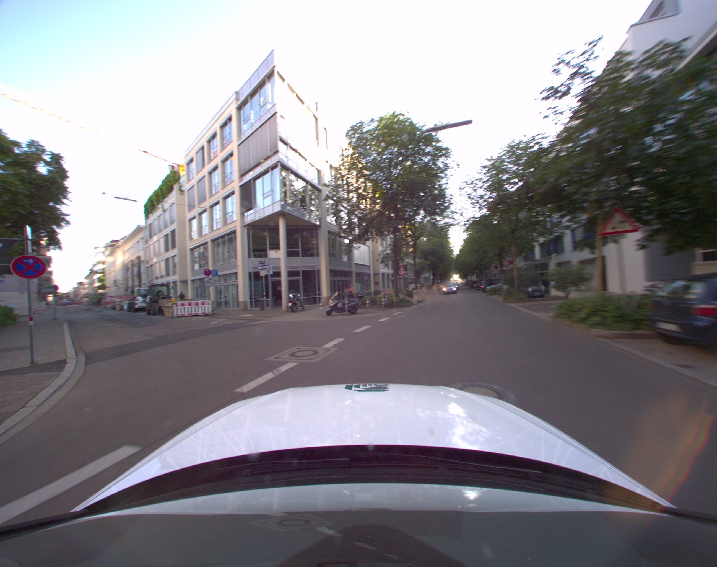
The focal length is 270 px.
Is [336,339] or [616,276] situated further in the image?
[616,276]

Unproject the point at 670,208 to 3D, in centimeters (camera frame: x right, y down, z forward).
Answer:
(872, -207, 762)

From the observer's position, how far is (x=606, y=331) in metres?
6.75

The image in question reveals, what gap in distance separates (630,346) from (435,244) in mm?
39907

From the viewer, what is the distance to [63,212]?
2077 centimetres

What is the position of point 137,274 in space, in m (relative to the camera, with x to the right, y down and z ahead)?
(-39.69, -1.31, 47.14)

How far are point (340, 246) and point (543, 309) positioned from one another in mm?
19658

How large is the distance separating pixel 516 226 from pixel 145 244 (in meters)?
53.4

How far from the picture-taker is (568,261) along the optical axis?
25194mm

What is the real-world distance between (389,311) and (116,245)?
8026cm

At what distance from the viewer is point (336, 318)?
13.9 m

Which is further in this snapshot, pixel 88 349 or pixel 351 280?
pixel 351 280

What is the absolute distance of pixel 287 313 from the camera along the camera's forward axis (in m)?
17.0

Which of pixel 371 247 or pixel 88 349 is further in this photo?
pixel 371 247

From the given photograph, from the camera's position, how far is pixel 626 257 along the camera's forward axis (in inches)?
650

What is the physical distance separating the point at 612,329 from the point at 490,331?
9.10ft

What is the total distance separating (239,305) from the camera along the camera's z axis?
21.0m

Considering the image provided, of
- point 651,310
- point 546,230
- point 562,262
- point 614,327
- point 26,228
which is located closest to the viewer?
point 651,310

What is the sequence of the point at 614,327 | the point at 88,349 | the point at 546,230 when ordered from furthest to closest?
the point at 546,230
the point at 88,349
the point at 614,327

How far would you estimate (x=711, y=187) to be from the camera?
564 centimetres

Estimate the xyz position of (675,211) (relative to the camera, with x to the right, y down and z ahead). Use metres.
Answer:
(8.68, -1.94, 7.45)

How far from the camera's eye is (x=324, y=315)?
15.3 m

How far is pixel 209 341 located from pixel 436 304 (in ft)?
49.0
